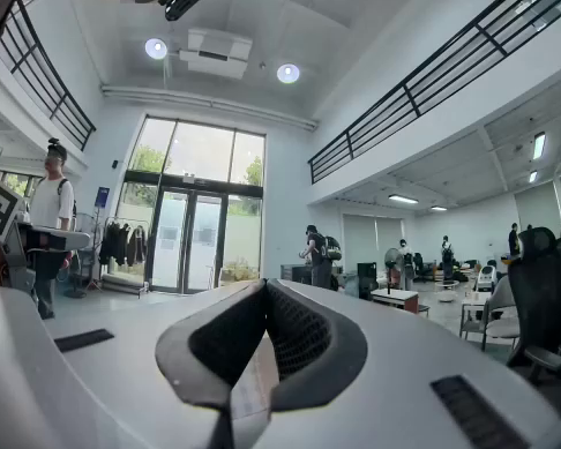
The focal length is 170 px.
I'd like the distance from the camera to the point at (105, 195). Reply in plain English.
Depth: 2.73 m.
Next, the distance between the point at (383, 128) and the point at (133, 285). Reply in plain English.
I get 5.64 m.
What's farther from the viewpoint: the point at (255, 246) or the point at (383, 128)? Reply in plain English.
The point at (255, 246) is the farther one.
